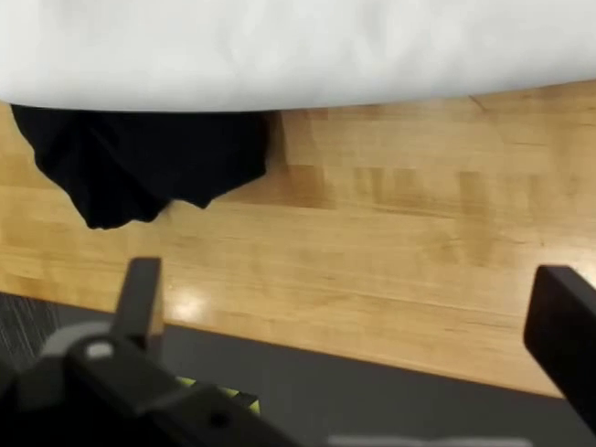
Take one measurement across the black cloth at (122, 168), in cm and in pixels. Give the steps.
True size: about 13.6 cm
Edges: (37, 166), (264, 173)
Apparent size = sqrt((264 - 37)^2 + (173 - 166)^2) = 227 px
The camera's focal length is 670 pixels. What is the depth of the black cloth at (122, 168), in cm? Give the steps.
Distance from the camera = focal length * true size / apparent size = 670 * 13.6 / 227 = 40.1 cm
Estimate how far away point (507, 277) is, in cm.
34.8
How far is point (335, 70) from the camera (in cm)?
29.6
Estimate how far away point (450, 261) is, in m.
0.361
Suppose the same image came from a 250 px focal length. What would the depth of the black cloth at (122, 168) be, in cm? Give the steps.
Distance from the camera = focal length * true size / apparent size = 250 * 13.6 / 227 = 15.0 cm
